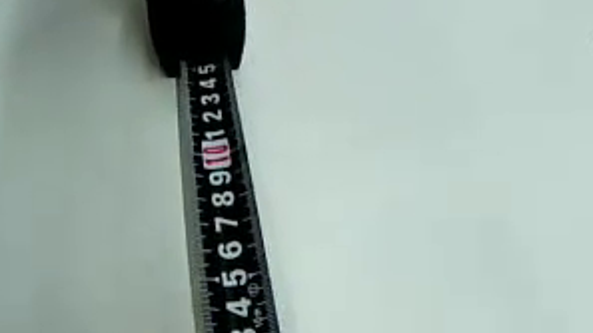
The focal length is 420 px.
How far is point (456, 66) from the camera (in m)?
0.20
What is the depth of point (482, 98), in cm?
19.1
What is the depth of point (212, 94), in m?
0.17
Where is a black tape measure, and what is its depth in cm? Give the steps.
Location: (226, 246)
Edges: (189, 258), (262, 244)
Size in pixels = √((262 - 189)² + (258 - 244)²) = 74 px
Actual size ≈ 2.4 cm
Distance from the camera = focal length × actual size / size in pixels = 420 × 2.4 / 74 = 13.6 cm
